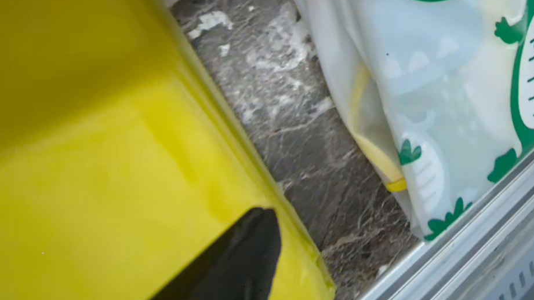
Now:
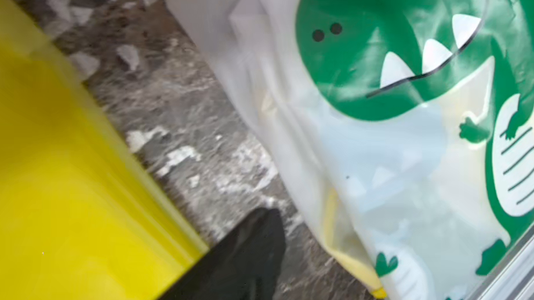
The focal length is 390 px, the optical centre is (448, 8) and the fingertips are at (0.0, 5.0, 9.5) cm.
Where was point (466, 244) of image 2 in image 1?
[483, 147]
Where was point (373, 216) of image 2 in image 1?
[404, 101]
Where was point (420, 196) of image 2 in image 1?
[449, 89]
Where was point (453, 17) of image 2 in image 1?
out of view
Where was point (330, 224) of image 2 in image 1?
[356, 110]
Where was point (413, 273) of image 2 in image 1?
[433, 166]
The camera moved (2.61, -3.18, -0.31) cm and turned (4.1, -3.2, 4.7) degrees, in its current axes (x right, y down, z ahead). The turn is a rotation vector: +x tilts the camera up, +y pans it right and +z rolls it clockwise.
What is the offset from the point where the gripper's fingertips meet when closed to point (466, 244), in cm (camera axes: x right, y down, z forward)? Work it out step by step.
Match in image 1: (483, 147)
Lens distortion: small, but non-square pixels can throw off triangulation
Estimated depth ≈ 19.0 cm
Right of the camera ≈ 0.9 cm
Down from the camera ≈ 10.8 cm
From the fingertips = (right, down, depth) − fingertips = (0.9, 10.8, 19.0) − (0.0, 5.0, 9.5) = (0.9, 5.8, 9.5) cm
Between the fingers? no
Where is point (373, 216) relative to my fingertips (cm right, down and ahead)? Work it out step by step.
Match in image 1: (404, 101)
Lens distortion: small, but non-square pixels can throw off triangulation
Estimated depth ≈ 16.3 cm
Right of the camera ≈ -3.1 cm
Down from the camera ≈ 8.1 cm
From the fingertips = (right, down, depth) − fingertips = (-3.1, 8.1, 16.3) − (0.0, 5.0, 9.5) = (-3.1, 3.1, 6.8) cm
Between the fingers? no
